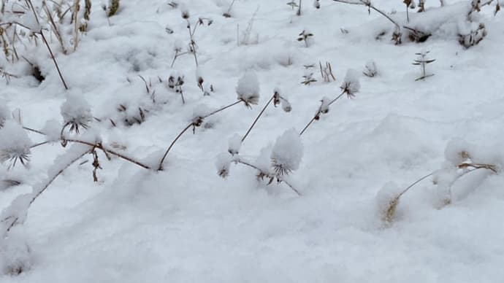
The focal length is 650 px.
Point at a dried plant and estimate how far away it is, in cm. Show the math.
Pixel: (326, 103)
Edges: (299, 133), (357, 76)
Size in the image = sqrt((357 - 299)**2 + (133 - 76)**2) = 81 px
Physical size ~ 10.3 cm
Distance from the camera = focal length * physical size / size in the image = 650 * 10.3 / 81 = 82.7 cm
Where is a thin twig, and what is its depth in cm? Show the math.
Pixel: (269, 175)
Edges: (237, 160), (300, 192)
Size in the image = sqrt((300 - 237)**2 + (192 - 160)**2) = 71 px
Physical size ~ 8.0 cm
Distance from the camera = focal length * physical size / size in the image = 650 * 8.0 / 71 = 73.2 cm
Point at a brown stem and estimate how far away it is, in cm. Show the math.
Pixel: (109, 152)
Edges: (65, 138), (150, 167)
Size in the image = sqrt((150 - 65)**2 + (167 - 138)**2) = 90 px
Physical size ~ 9.7 cm
Distance from the camera = focal length * physical size / size in the image = 650 * 9.7 / 90 = 70.1 cm
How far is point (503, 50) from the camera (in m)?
1.04
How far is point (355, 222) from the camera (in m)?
0.67
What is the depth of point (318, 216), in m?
0.69
